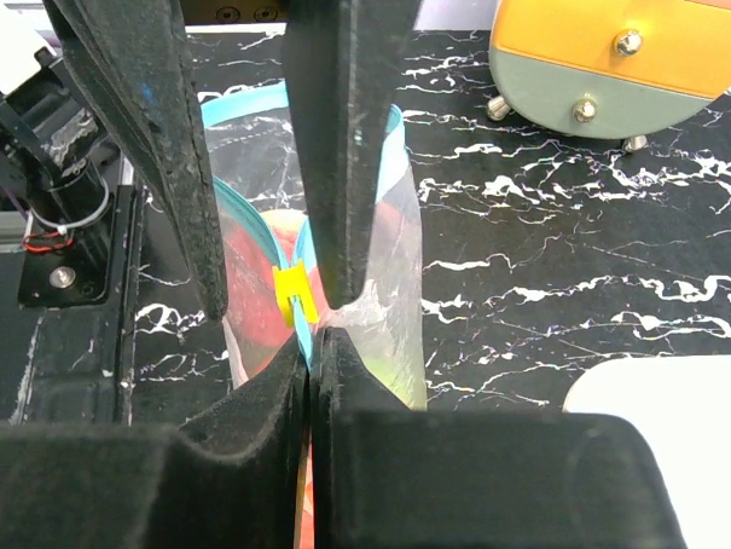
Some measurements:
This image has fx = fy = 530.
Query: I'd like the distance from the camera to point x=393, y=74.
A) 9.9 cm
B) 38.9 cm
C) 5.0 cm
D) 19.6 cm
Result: A
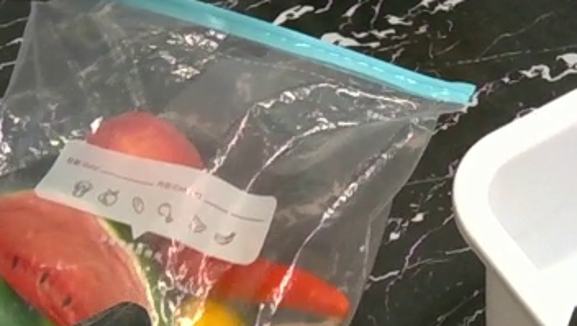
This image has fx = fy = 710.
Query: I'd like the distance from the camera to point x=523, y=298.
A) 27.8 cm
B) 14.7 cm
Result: A
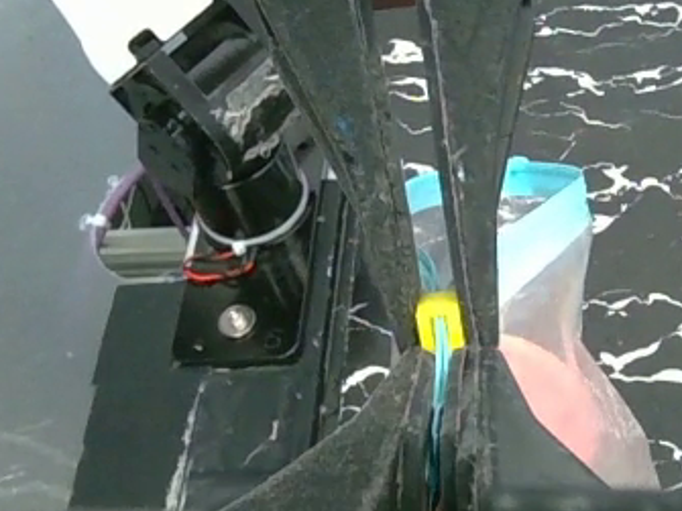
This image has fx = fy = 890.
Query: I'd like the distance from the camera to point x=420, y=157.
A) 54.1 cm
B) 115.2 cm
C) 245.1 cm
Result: A
